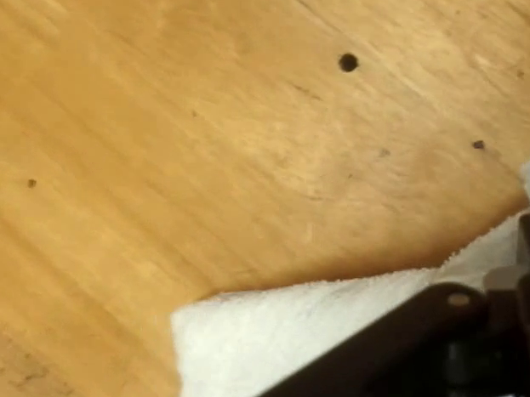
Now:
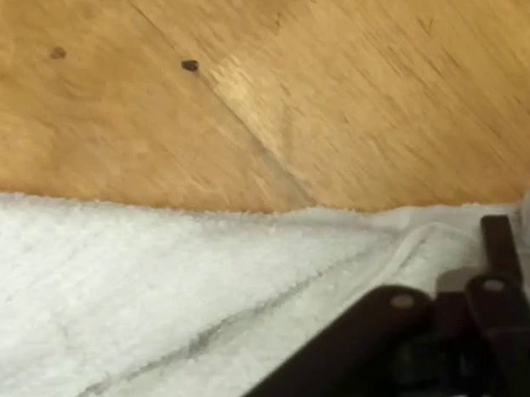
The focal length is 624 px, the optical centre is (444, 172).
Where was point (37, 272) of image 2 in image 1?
hidden
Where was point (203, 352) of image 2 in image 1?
out of view
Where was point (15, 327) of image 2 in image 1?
hidden
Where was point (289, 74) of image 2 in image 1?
out of view
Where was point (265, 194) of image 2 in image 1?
out of view
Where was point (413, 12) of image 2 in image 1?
out of view
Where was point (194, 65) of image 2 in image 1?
[481, 141]
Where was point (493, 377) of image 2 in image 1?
on the gripper
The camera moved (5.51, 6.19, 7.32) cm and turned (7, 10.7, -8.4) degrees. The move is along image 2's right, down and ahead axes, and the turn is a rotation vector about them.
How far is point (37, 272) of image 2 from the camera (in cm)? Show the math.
In image 1: hidden, so can't triangulate
Depth by eye ≈ 20.1 cm
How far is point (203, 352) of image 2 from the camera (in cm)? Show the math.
In image 1: out of view, so can't triangulate
Depth by eye ≈ 20.2 cm
